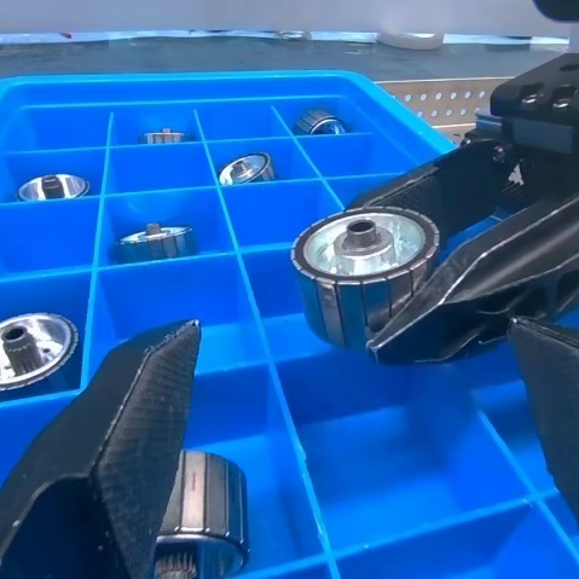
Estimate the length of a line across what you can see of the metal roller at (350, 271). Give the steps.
Physical size: about 4.1 cm
Edge pixels: (306, 316), (411, 211)
Size in pixels = sqrt((411 - 306)^2 + (316 - 211)^2) = 148 px
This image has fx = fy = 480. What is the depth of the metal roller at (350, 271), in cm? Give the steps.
Depth = focal length * physical size / size in pixels = 480 * 4.1 / 148 = 13.3 cm
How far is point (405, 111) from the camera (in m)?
0.274
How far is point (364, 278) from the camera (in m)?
0.115
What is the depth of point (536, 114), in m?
0.136
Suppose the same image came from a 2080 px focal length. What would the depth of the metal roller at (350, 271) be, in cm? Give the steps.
Depth = focal length * physical size / size in pixels = 2080 * 4.1 / 148 = 57.6 cm
